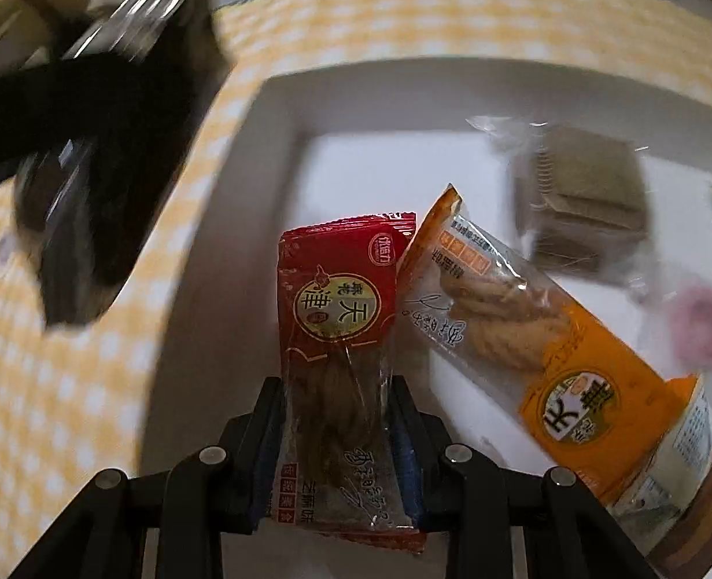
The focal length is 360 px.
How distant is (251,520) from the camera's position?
0.06 meters

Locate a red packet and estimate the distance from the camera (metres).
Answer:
[340,330], 0.110 metres

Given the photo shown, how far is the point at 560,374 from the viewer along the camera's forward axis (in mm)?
106

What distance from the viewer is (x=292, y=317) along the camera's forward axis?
0.12 meters

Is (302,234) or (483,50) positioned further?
(483,50)

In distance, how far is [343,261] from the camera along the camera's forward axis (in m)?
0.11

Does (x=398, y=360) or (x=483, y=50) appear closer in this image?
(x=398, y=360)

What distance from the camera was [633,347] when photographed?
0.392ft

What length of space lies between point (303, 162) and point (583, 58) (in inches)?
8.45

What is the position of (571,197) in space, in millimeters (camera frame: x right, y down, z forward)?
(80, -34, 111)

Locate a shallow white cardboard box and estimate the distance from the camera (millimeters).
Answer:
[275,105], 174 millimeters

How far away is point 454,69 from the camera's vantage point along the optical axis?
14.4 centimetres

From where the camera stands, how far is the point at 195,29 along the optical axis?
0.07 m

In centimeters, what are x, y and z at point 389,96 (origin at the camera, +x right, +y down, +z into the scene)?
(1.9, -10.0, 16.6)

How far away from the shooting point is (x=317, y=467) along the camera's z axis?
0.10 m

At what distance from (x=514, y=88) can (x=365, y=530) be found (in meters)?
0.20

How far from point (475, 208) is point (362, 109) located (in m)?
0.08

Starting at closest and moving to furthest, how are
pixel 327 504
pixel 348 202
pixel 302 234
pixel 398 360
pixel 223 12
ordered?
pixel 327 504
pixel 302 234
pixel 398 360
pixel 348 202
pixel 223 12

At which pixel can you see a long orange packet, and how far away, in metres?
(587, 378), 0.101 metres

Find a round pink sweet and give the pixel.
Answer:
(696, 327)

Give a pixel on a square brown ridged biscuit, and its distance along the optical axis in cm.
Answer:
[584,194], 11.0 cm
